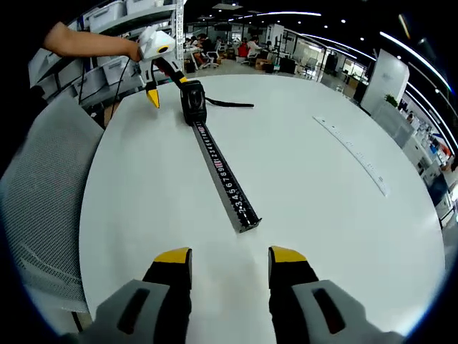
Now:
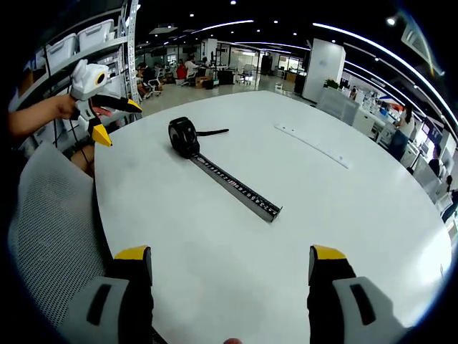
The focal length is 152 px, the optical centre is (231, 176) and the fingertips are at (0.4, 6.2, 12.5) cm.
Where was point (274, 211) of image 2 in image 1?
[250, 219]
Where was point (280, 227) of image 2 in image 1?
[250, 244]
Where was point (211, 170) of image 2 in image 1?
[204, 142]
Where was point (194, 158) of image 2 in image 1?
[196, 126]
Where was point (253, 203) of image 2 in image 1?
[228, 198]
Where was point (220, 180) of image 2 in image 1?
[206, 157]
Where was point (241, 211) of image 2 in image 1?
[215, 204]
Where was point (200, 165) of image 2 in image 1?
[198, 135]
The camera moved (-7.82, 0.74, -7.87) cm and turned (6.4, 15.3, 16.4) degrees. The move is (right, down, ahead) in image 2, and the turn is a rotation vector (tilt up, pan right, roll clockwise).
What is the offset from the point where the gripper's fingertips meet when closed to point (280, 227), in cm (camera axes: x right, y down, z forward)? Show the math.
Match in image 1: (250, 244)
Lens distortion: small
Corrected for the turn = (250, 244) rotated by (-6.4, -15.3, -16.4) degrees = (231, 261)
Disparity in x = 231 - 280 = -49 px
Pixels from centre = 231 - 231 = 0 px
Depth = (focal length · move right - pixels from centre · move ahead) / disparity = (152 · (-7.82) - 0 · (-7.87)) / (-49) = (-1188.64 - 0) / (-49) = -1188.64 / (-49) = 24.3 cm
Right of the camera ≈ 8.4 cm
Down from the camera ≈ 8.8 cm
From the fingertips = (right, down, depth) - fingertips = (8.4, 8.8, 24.3) - (0.4, 6.2, 12.5) = (8.0, 2.6, 11.8) cm
Is that point where the fingertips would close? no
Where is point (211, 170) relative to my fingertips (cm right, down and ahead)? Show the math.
Match in image 1: (204, 142)
Lens distortion: small
Corrected for the turn = (204, 142) rotated by (-6.4, -15.3, -16.4) degrees = (153, 173)
Disparity in x = 153 - 211 = -58 px
Pixels from centre = 153 - 231 = -78 px
Depth = (focal length · move right - pixels from centre · move ahead) / disparity = (152 · (-7.82) - (-78) · (-7.87)) / (-58) = (-1188.64 - 613.86) / (-58) = -1802.5 / (-58) = 31.1 cm
Right of the camera ≈ -4.1 cm
Down from the camera ≈ -1.4 cm
From the fingertips = (right, down, depth) - fingertips = (-4.1, -1.4, 31.1) - (0.4, 6.2, 12.5) = (-4.5, -7.6, 18.6) cm
Is that point where the fingertips would close? no
